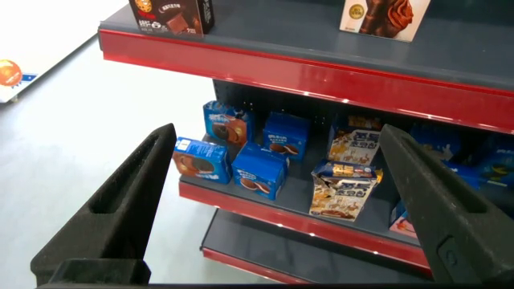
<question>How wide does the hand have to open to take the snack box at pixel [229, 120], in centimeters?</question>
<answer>9.7</answer>
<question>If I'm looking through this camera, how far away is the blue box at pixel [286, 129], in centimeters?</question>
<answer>66.0</answer>
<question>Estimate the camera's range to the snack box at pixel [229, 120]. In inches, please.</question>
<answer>26.8</answer>
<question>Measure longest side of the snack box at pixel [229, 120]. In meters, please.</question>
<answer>0.141</answer>
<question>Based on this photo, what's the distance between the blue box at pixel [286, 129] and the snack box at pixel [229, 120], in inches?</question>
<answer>5.9</answer>
